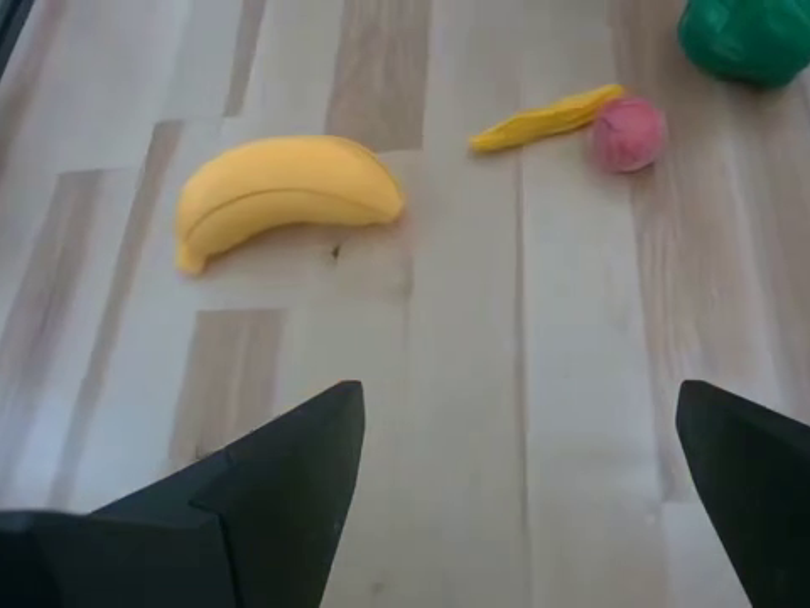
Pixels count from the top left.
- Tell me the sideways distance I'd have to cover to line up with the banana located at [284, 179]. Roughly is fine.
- Left by 3 inches
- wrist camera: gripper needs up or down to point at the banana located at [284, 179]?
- Up
